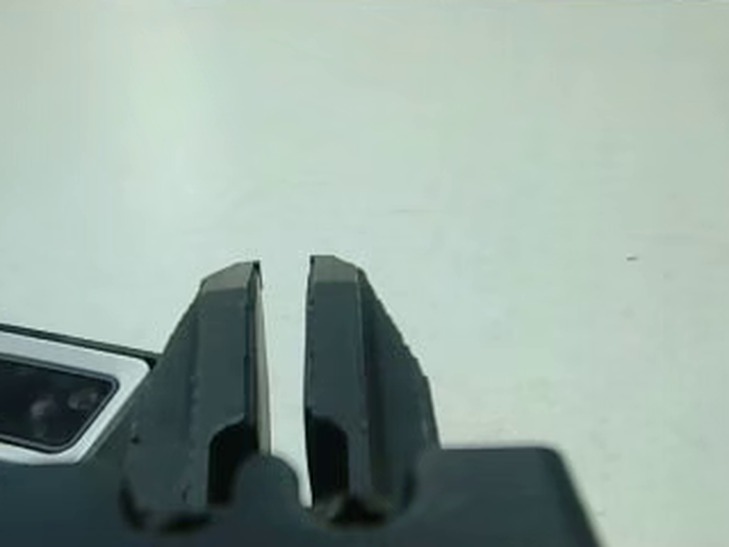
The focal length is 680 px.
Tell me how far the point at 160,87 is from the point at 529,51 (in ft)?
0.812

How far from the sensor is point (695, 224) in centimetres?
27.6

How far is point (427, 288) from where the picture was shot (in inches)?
9.57

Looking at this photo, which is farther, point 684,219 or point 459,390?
point 684,219

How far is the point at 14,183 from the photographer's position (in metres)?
0.327

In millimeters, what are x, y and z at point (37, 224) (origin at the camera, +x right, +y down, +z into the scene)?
(-146, -22, 290)

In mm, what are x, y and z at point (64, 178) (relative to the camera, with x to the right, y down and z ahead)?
(-152, -48, 331)

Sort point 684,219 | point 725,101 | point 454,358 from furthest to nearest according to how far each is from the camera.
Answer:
point 725,101
point 684,219
point 454,358

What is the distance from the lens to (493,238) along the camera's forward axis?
27.1 cm

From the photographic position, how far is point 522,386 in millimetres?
201

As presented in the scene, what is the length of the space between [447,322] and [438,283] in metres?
0.023

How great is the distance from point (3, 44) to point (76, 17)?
9.8 centimetres

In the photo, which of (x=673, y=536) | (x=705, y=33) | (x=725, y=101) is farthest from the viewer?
(x=705, y=33)

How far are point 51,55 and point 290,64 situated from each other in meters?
0.207

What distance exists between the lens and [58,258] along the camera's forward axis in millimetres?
265

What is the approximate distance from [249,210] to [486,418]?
15.1 cm

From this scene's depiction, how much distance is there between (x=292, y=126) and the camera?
1.237 ft

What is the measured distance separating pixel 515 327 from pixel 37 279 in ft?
0.589

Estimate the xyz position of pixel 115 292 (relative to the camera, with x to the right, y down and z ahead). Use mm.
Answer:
(-93, 7, 244)

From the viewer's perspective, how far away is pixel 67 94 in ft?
1.454

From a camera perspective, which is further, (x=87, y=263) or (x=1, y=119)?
(x=1, y=119)

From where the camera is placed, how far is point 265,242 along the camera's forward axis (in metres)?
0.273

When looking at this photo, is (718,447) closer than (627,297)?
Yes
